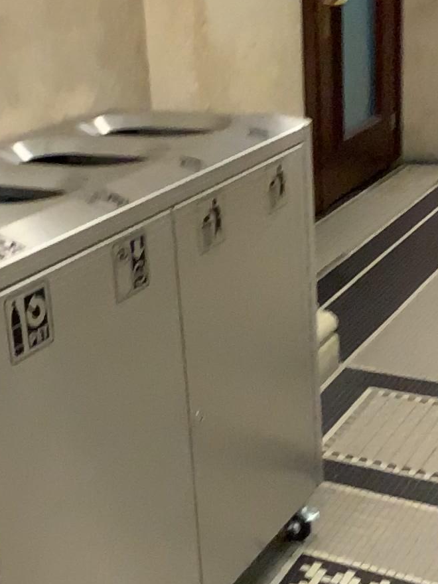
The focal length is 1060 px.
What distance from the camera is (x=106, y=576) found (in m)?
1.79

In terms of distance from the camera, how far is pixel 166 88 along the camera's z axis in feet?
8.84

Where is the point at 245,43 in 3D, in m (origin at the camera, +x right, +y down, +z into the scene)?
(0.07, -0.68, 2.90)

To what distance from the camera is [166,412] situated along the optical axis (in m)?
1.91

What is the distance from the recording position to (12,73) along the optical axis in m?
2.31

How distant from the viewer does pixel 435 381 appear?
3.32 meters

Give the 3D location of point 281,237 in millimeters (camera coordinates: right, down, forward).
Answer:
(130, -114, 2224)

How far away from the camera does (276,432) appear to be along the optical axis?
2305 millimetres

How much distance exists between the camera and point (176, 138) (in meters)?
2.30

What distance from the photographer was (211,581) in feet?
7.10

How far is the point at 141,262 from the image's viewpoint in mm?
1773
